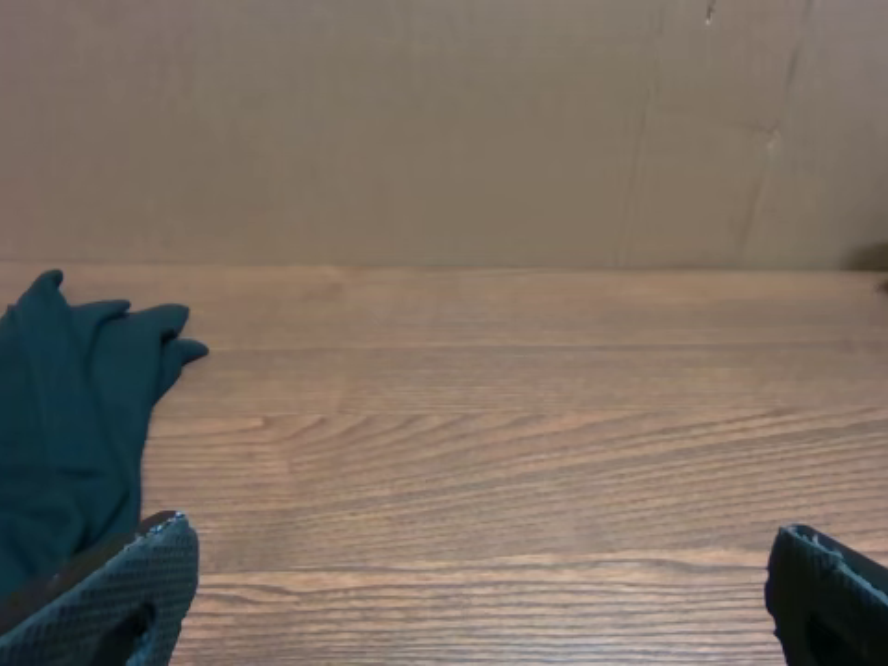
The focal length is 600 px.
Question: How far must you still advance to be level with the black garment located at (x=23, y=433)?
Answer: 21 cm.

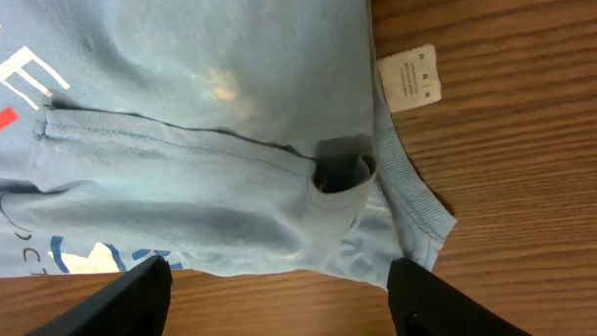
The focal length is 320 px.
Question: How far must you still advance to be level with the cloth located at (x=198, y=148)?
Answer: 7 cm.

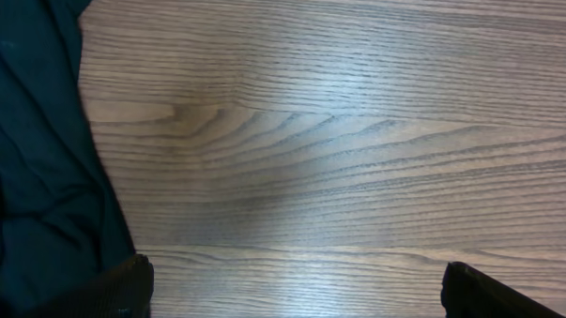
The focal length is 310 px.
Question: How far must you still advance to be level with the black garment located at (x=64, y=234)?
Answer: 13 cm.

